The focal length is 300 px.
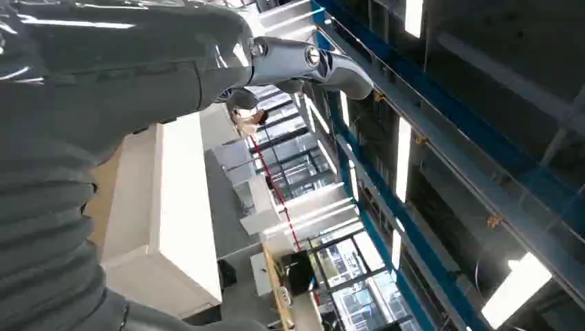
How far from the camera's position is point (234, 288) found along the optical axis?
2668 millimetres

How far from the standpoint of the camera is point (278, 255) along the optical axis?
2.911 m

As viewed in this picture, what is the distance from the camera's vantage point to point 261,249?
2725mm

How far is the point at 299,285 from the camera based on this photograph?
265.5 cm

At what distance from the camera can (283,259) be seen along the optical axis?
113.93 inches

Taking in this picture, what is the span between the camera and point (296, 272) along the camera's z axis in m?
2.758
